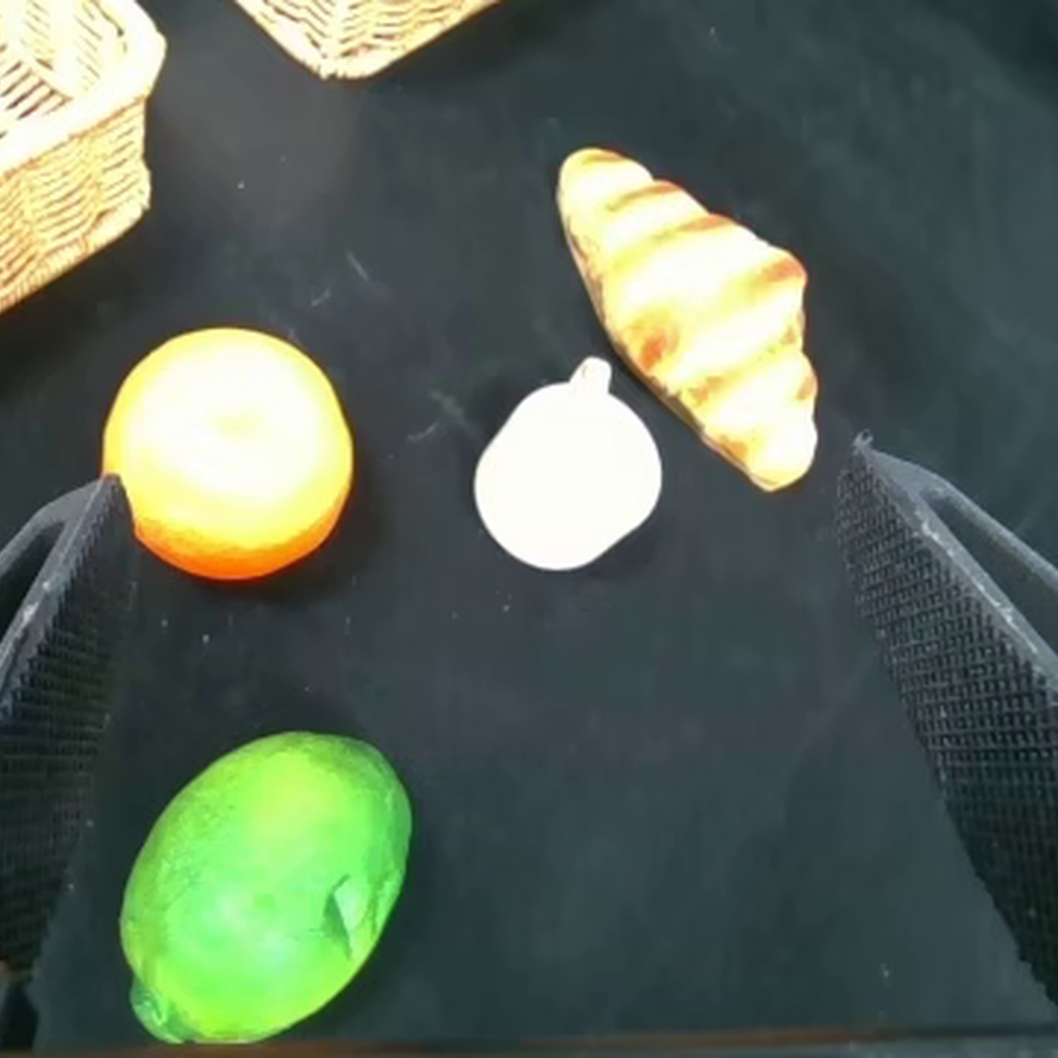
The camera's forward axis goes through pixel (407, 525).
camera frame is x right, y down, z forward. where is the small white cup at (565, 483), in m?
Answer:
0.051, -0.014, 0.306
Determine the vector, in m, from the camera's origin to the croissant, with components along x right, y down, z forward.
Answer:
0.107, -0.087, 0.348
